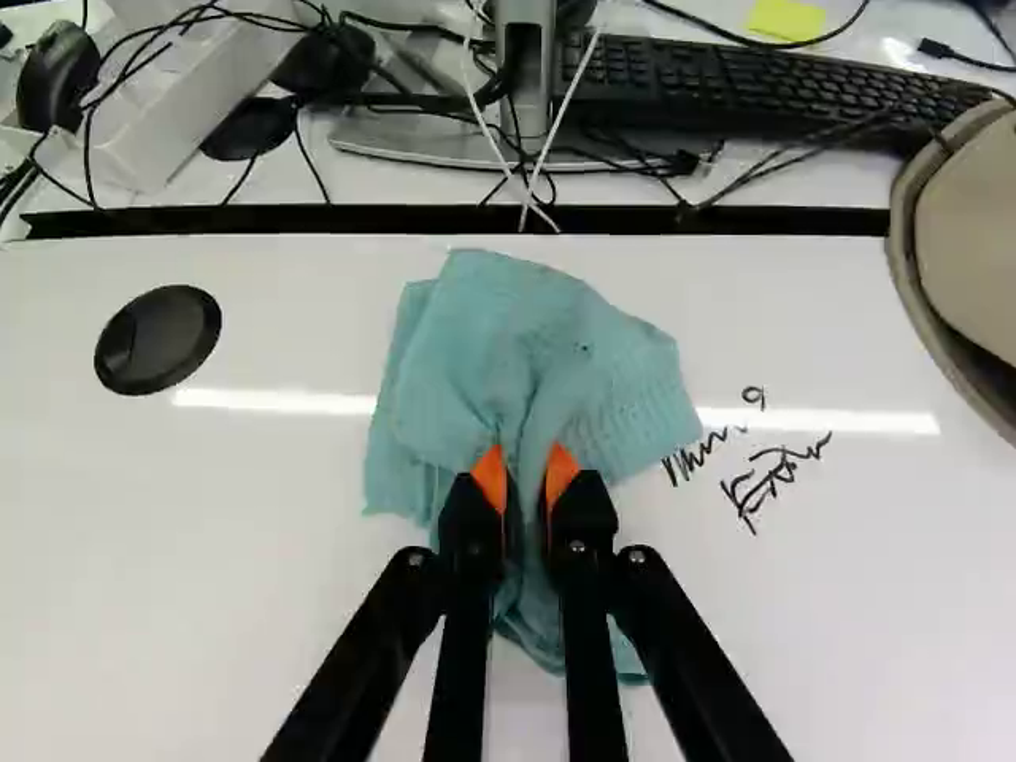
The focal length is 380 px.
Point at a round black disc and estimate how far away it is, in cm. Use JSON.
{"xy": [156, 338], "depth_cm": 26.4}
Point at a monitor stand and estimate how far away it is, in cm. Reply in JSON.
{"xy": [527, 48], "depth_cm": 25.9}
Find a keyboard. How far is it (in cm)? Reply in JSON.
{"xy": [746, 89], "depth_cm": 30.8}
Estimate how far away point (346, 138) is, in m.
0.32
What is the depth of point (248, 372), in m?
0.26
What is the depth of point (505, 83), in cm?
28.0
